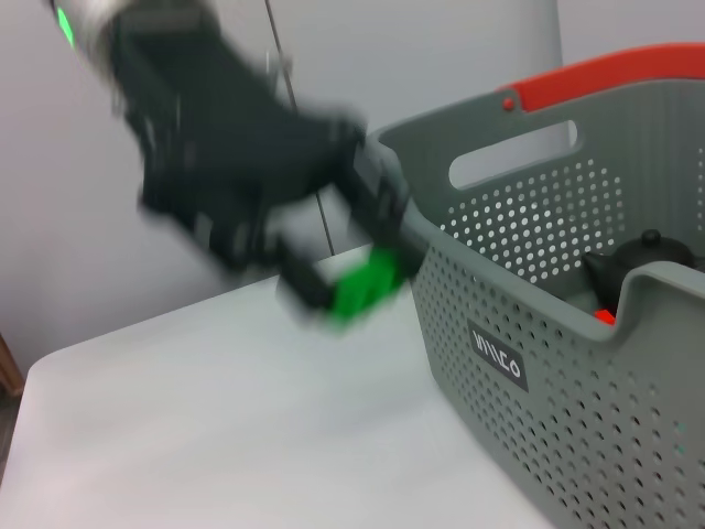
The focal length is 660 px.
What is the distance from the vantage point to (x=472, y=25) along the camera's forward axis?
784mm

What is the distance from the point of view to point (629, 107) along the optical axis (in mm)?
514

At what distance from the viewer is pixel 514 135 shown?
502 mm

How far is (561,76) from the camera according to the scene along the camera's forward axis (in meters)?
0.500

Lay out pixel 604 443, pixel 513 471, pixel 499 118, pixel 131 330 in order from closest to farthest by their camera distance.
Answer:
pixel 604 443
pixel 513 471
pixel 499 118
pixel 131 330

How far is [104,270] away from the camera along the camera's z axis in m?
0.769

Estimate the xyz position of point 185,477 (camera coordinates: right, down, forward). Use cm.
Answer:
(-12.2, 14.7, 47.4)

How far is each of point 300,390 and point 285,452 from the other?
0.074m

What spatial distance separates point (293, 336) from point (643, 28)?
0.446 m

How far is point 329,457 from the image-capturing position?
457 millimetres

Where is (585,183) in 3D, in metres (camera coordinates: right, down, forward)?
(0.180, -0.068, 0.533)

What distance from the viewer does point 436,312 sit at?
1.379 feet

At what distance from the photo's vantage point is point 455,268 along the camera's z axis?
35.5 cm

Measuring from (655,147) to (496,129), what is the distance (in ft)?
0.429

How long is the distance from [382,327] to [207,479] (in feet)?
0.678

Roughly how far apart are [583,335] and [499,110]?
0.931 ft

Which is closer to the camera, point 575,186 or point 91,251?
point 575,186

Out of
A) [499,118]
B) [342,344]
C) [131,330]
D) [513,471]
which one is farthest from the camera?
[131,330]

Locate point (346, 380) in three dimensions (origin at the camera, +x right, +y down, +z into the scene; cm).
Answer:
(-1.0, 9.0, 53.7)

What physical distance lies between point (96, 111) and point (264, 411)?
38.6 cm

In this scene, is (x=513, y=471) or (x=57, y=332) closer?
(x=513, y=471)

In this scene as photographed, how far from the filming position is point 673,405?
230 millimetres

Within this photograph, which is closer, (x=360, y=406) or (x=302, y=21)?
(x=360, y=406)
